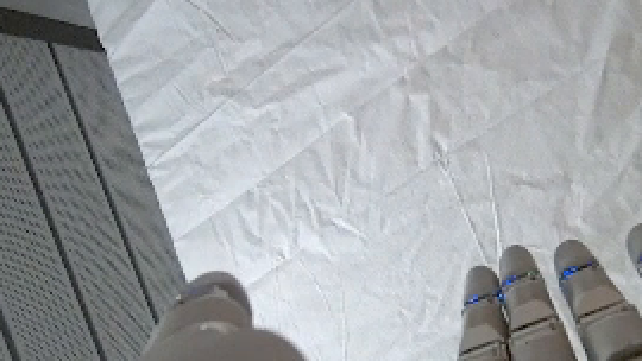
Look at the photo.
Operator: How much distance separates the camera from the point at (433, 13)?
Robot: 0.692 m.
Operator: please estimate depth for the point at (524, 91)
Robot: 0.629 m.
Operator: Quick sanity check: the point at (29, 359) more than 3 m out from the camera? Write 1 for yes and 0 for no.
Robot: 0
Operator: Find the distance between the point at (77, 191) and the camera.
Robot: 1.744 m.
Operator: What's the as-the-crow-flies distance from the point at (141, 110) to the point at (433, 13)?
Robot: 0.530 m.
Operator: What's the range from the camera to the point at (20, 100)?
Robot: 1.737 m.
